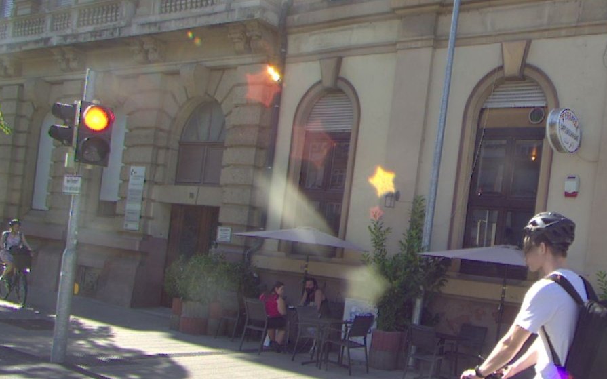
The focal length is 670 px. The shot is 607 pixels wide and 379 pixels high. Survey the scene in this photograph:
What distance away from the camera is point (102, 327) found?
1311 cm

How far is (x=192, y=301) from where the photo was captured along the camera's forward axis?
514 inches

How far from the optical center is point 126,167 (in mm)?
18199

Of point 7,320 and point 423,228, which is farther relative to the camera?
point 7,320

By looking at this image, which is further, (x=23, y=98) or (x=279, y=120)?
(x=23, y=98)

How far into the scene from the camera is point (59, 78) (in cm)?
2058

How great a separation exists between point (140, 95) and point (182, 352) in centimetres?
853

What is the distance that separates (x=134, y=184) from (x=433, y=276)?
9.00m

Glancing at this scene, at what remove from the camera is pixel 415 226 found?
462 inches

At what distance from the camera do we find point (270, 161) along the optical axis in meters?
14.6

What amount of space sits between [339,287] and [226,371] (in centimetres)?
387

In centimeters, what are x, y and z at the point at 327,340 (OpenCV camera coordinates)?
(36, 223, 1031)

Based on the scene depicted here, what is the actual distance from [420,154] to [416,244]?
1.83 m

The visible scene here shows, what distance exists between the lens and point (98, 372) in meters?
8.65

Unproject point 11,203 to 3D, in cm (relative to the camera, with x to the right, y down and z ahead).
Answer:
(-831, 54, 2185)

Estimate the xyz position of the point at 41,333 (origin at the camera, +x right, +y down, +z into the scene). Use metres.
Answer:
(-4.20, 2.32, 11.86)

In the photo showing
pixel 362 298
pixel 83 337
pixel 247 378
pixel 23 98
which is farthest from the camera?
pixel 23 98

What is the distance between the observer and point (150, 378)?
8.61 m

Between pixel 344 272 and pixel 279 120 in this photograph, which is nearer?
pixel 344 272

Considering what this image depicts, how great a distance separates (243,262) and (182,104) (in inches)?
188

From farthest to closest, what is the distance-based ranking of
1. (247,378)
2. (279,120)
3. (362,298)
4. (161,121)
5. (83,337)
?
(161,121) → (279,120) → (362,298) → (83,337) → (247,378)

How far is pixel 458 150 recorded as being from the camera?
453 inches

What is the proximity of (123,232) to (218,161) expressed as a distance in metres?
3.19
